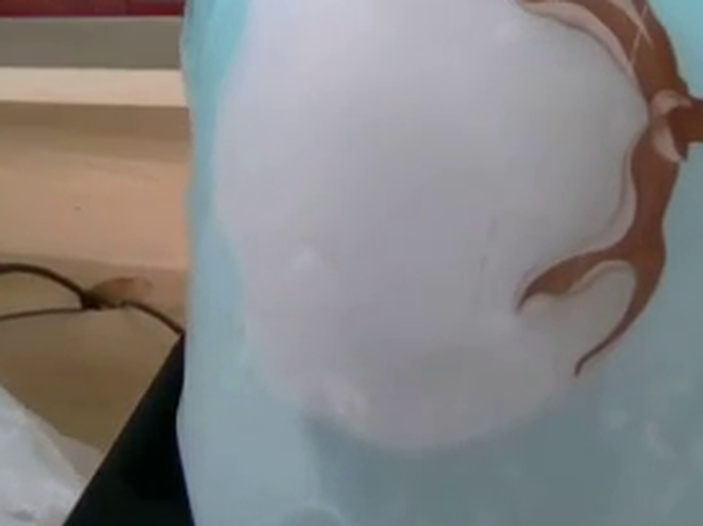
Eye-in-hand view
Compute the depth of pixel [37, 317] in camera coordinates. 564 millimeters
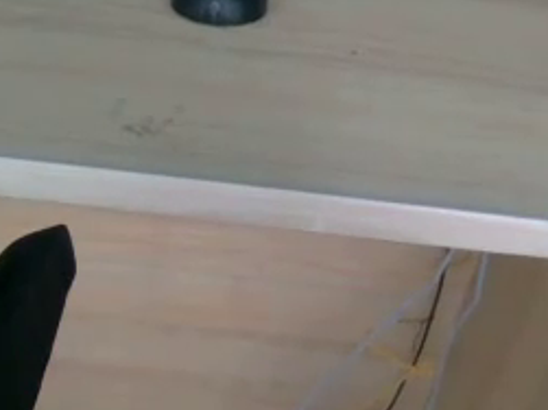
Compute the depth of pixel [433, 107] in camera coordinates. 332 millimeters
